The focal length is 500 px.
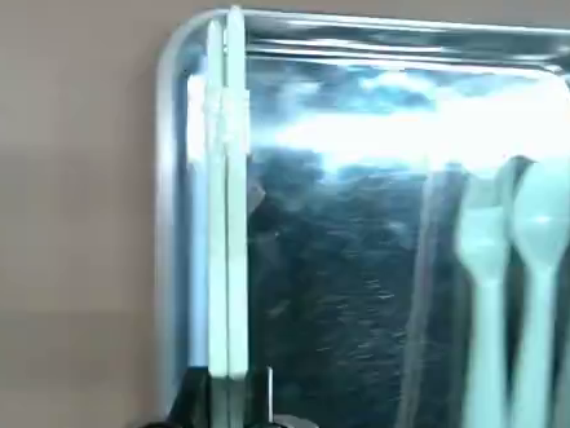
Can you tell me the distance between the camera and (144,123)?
0.22 metres

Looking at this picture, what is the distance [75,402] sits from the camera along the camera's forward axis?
0.23 meters

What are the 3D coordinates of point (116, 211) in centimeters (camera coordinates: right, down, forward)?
(-7.7, -0.1, 22.5)

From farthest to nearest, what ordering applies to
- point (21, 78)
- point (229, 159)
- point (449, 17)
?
point (449, 17) > point (21, 78) > point (229, 159)

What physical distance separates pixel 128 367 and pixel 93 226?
0.07 m

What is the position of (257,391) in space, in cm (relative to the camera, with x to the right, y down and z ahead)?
(-0.7, 4.7, 13.1)

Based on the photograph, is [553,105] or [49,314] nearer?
[49,314]

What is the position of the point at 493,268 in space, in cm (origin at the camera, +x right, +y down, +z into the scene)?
(10.4, 2.7, 25.6)

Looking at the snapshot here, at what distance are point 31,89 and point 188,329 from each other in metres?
0.13

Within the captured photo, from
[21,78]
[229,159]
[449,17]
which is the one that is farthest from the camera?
[449,17]

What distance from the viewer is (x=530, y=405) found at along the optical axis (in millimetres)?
264

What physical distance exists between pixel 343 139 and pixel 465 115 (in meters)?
0.06

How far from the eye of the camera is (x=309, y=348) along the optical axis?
0.810 feet

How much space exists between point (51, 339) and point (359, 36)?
19.7 cm

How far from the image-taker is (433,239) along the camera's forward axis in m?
0.25

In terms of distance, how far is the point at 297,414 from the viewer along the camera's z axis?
251 millimetres

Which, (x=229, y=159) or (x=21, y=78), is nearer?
(x=229, y=159)

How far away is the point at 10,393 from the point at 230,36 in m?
0.19

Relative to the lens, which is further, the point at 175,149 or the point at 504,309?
the point at 504,309

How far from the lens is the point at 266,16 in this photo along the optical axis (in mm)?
218

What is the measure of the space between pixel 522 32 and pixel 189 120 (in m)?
0.15

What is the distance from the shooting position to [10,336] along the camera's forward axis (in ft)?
0.73

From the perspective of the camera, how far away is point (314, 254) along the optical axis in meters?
0.24
